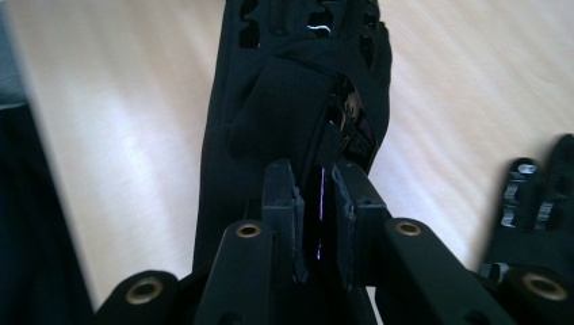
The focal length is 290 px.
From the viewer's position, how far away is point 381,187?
0.645ft

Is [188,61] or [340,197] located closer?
[340,197]

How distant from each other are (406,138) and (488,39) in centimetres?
11.9

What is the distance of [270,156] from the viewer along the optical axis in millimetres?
103

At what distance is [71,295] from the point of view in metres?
0.19

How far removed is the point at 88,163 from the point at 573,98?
0.36 meters

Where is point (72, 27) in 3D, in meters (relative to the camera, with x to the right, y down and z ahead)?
(-0.164, -0.104, 0.224)

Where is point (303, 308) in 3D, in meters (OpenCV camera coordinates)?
(0.006, 0.047, 0.094)

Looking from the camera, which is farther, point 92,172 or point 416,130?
point 416,130

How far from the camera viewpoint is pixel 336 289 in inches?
3.64

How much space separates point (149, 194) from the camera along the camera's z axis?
0.19 metres

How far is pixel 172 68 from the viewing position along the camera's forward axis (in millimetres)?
217

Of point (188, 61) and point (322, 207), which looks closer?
point (322, 207)

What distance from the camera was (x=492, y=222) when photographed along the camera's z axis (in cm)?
19.4

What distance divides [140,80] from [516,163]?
0.27 m

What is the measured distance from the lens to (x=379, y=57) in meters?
0.12

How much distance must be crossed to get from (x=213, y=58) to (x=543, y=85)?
10.10 inches

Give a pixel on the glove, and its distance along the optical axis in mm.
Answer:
(284, 102), 103 mm
